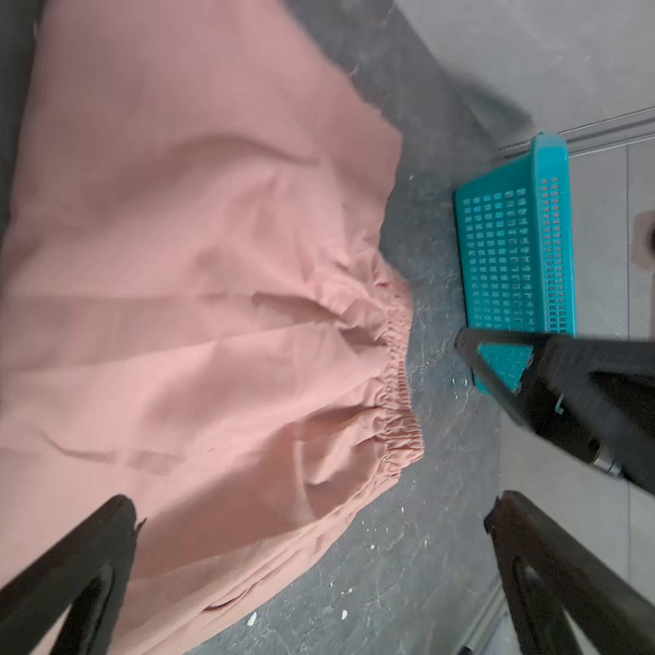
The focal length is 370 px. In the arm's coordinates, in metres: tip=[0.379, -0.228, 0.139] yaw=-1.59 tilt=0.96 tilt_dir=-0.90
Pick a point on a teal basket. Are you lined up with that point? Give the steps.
Teal basket: pixel (515, 206)
Spot straight below the gripper: (139, 451)
Offset right in the image ≈ 0.395 m
Offset up in the image ≈ 0.194 m
Image right, in the arm's axes = (cos(yaw), sin(yaw)) = (cos(-1.59), sin(-1.59)) = (-0.019, -1.000)
Image up, in the arm's axes = (-sin(yaw), cos(yaw)) = (1.000, -0.019)
Move = offset right × image right + offset up × image up = 0.395 × (-0.019, -1.000) + 0.194 × (1.000, -0.019) = (0.186, -0.399) m
Target = tip + move = (0.379, -0.228) + (0.186, -0.399) = (0.565, -0.627) m
Length of the move = √(0.186² + (-0.399)²) = 0.440 m
Lined up (within 0.02 m)? 0.440 ≥ 0.02, so no
